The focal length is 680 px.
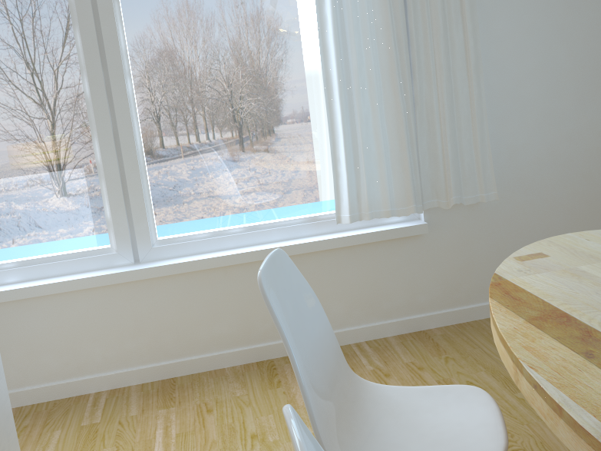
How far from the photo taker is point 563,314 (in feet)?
4.74

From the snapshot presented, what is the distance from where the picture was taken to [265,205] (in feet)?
10.6

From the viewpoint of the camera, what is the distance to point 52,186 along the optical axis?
9.95 feet

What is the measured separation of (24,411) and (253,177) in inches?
56.5

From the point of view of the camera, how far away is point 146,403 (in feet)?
9.71

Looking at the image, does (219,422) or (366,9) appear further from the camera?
(366,9)

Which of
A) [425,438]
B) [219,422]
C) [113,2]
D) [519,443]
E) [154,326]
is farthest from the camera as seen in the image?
[154,326]

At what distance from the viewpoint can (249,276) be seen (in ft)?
10.4

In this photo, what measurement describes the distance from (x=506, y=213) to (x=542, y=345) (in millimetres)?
2133

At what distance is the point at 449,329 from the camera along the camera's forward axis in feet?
11.0

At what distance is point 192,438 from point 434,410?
1.25m

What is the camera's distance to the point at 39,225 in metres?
3.06

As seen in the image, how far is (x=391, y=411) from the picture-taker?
1689 mm

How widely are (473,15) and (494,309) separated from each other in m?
1.95

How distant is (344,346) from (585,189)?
145 cm

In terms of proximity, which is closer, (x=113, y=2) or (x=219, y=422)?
(x=219, y=422)

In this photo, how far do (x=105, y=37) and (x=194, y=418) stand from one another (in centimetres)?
164

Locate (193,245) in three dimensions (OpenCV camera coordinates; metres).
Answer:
(-0.50, 0.09, 3.16)

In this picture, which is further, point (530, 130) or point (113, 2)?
point (530, 130)

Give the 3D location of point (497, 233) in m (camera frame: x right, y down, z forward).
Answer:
(0.98, 0.04, 3.36)

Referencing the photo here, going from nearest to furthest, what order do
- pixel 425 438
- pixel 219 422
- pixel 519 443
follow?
1. pixel 425 438
2. pixel 519 443
3. pixel 219 422

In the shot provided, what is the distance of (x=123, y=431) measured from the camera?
2.74 metres

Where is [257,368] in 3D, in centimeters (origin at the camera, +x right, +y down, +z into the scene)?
(-20, 66, 317)
